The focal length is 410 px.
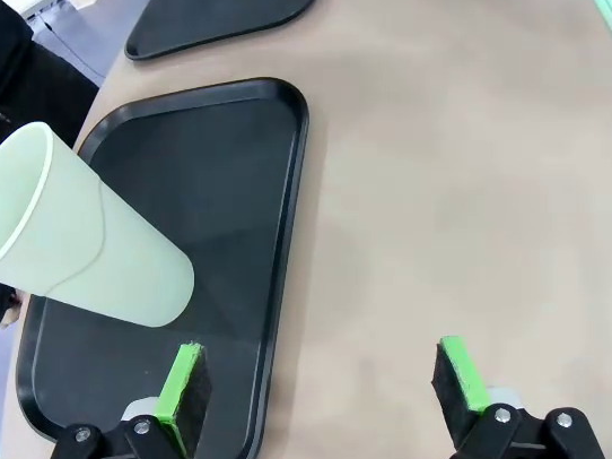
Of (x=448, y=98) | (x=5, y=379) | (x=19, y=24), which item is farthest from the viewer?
(x=5, y=379)

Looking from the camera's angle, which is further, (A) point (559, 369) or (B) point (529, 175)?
(B) point (529, 175)

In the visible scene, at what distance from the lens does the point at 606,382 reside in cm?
18.9

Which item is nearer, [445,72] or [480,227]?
[480,227]

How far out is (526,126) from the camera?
0.276 metres

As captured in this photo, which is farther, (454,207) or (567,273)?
(454,207)

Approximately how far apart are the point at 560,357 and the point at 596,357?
0.025 m

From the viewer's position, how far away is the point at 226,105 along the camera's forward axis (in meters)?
0.369

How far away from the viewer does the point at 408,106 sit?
1.027ft

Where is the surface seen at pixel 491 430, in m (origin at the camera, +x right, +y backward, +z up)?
(0.043, -0.081, -0.047)

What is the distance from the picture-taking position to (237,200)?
1.045ft

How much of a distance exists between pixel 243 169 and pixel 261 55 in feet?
0.464

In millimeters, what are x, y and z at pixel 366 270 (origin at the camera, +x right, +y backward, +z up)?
(40, -268, -27)

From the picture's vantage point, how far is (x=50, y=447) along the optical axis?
0.281 metres

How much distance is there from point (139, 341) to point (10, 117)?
35.5 cm

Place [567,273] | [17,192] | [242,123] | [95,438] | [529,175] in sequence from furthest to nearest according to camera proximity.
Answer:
[242,123]
[529,175]
[567,273]
[17,192]
[95,438]

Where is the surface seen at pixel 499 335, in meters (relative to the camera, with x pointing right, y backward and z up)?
(0.117, -0.224, -0.064)

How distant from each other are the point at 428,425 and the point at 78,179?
23.6cm

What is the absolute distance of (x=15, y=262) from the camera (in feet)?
0.511

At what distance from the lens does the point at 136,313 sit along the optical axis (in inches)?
10.19

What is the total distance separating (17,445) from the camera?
0.290 metres

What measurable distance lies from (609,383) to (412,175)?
0.197 metres

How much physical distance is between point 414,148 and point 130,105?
0.304m
